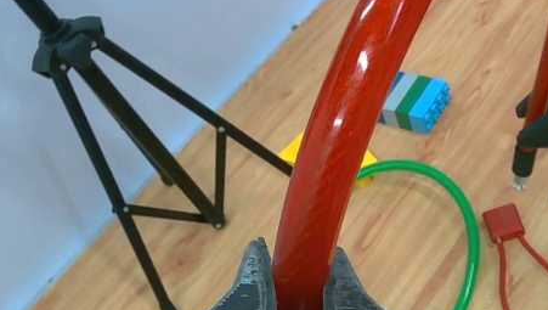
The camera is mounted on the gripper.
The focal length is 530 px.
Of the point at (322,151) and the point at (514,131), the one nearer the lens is the point at (322,151).
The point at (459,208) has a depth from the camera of 55 centimetres.
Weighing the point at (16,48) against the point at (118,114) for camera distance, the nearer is the point at (118,114).
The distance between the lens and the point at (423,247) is 54 centimetres.
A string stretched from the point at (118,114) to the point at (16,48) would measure 20 centimetres.
